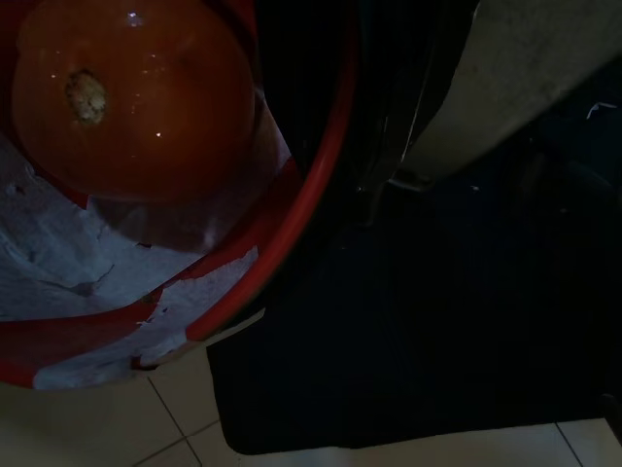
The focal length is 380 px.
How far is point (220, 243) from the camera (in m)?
0.129
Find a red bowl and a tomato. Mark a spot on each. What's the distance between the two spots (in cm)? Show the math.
Red bowl: pixel (146, 292), depth ≈ 12.6 cm
Tomato: pixel (132, 96), depth ≈ 9.0 cm
Gap across the image ≈ 5.3 cm
Depth gap = 12.6 - 9.0 = 3.6 cm
Total distance = √(gap across the image² + depth gap²) = √(5.3² + 3.6²) = 6.4 cm
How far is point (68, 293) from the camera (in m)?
0.120
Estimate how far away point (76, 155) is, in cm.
9.5
